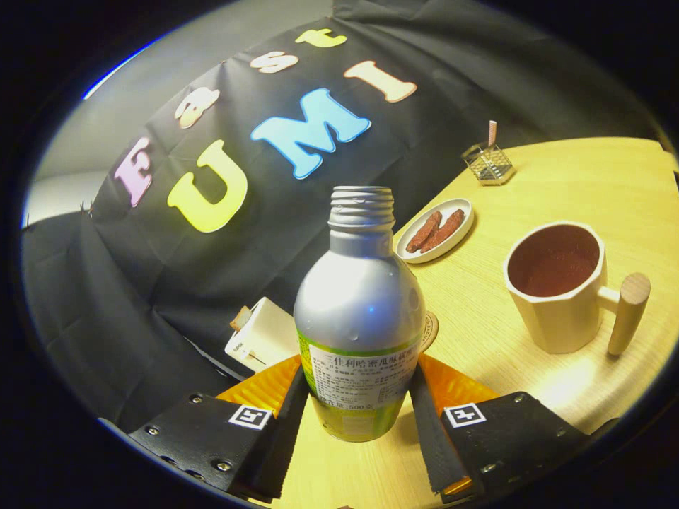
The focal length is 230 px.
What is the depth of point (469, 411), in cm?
6.4
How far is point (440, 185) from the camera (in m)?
0.737
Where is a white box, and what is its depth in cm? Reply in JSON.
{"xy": [260, 333], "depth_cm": 40.7}
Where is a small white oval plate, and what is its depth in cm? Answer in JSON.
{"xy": [411, 232], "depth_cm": 57.2}
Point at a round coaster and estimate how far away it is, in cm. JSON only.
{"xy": [431, 331], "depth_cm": 30.7}
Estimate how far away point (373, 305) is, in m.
0.086
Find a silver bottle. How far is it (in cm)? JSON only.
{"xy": [361, 310], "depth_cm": 8.5}
